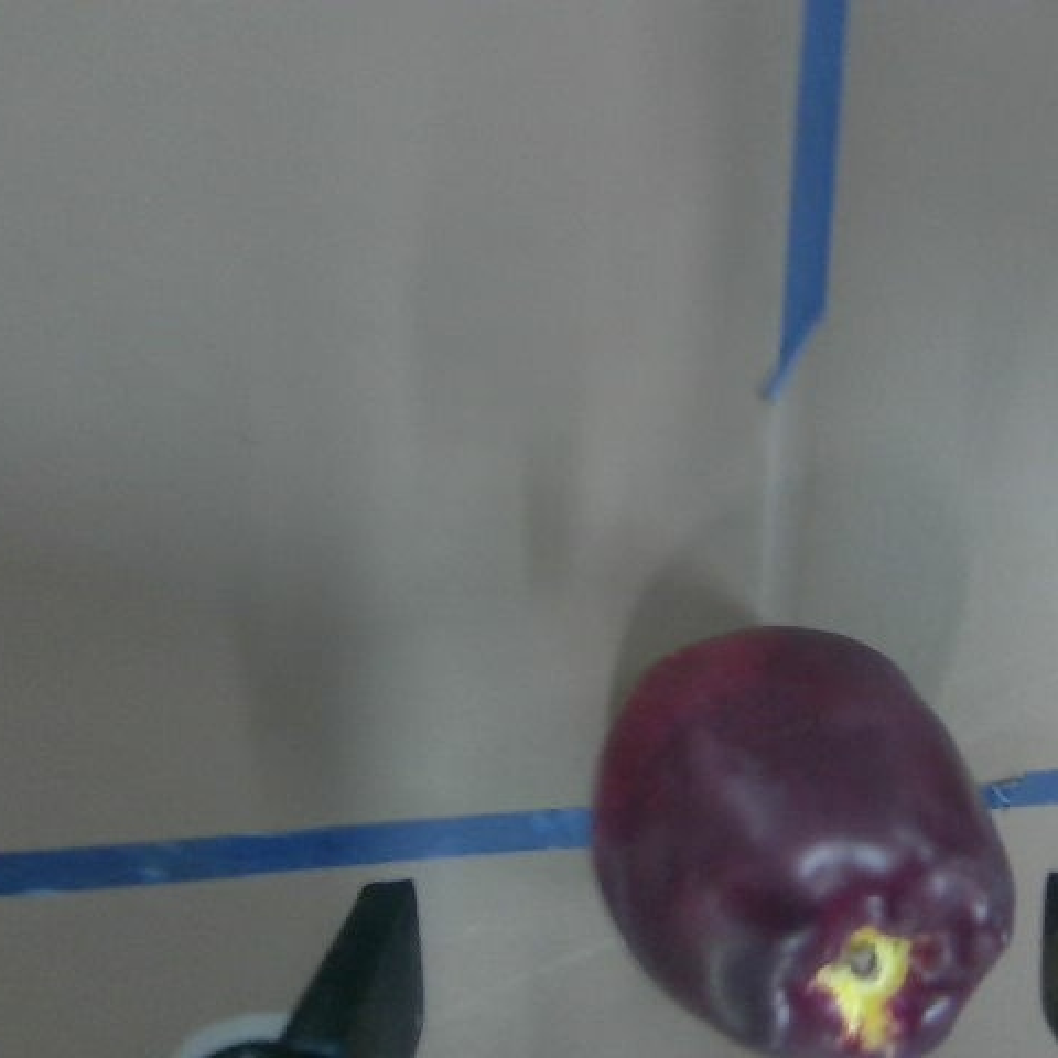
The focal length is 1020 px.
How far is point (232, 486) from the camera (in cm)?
19.1
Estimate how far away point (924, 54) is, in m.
0.199
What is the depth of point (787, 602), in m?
0.220
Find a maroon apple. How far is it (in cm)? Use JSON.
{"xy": [803, 871], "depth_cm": 17.8}
